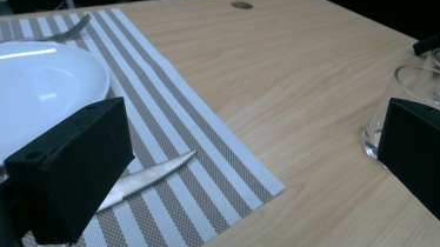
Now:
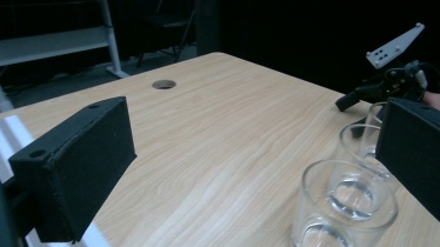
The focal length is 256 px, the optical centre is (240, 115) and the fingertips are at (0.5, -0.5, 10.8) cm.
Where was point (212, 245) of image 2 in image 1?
[292, 125]
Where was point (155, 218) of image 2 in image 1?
[244, 99]
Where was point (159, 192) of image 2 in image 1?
[245, 82]
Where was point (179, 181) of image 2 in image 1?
[262, 78]
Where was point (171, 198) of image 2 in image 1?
[256, 88]
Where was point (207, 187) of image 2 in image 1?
[287, 87]
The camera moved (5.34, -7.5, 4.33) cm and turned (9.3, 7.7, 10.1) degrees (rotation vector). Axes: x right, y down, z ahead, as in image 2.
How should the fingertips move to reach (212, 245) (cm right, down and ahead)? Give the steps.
Same point in image 1: (292, 125)
Lens distortion: small
Corrected for the turn = (292, 125) rotated by (-9.3, -7.7, -10.1) degrees = (262, 160)
Parallax in y = 160 - 245 = -85 px
Pixels from centre = 160 - 115 = 45 px
Depth = (focal length * move down - pixels from centre * move ahead) / parallax = (256 * (-7.5) - 45 * 4.33) / (-85) = (-1920 - 194.85) / (-85) = -2114.85 / (-85) = 24.9 cm
Right of the camera = (x - centre x) * depth / focal length = (212 - 240) * 24.9 / 256 = -2.7 cm
Down from the camera = (y - centre y) * depth / focal length = (245 - 115) * 24.9 / 256 = 12.6 cm
Offset = (right, down, depth) - fingertips = (-2.7, 12.6, 24.9) - (0.5, -0.5, 10.8) = (-3.2, 13.1, 14.1) cm
Between the fingers? no
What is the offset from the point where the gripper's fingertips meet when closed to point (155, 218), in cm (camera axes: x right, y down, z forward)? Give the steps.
Same point in image 1: (244, 99)
Lens distortion: small
Corrected for the turn = (244, 99) rotated by (-9.3, -7.7, -10.1) degrees = (210, 143)
Parallax in y = 143 - 218 = -75 px
Pixels from centre = 143 - 115 = 28 px
Depth = (focal length * move down - pixels from centre * move ahead) / parallax = (256 * (-7.5) - 28 * 4.33) / (-75) = (-1920 - 121.24) / (-75) = -2041.24 / (-75) = 27.2 cm
Right of the camera = (x - centre x) * depth / focal length = (155 - 240) * 27.2 / 256 = -9.0 cm
Down from the camera = (y - centre y) * depth / focal length = (218 - 115) * 27.2 / 256 = 10.9 cm
Offset = (right, down, depth) - fingertips = (-9.0, 10.9, 27.2) - (0.5, -0.5, 10.8) = (-9.5, 11.4, 16.4) cm
Between the fingers? no
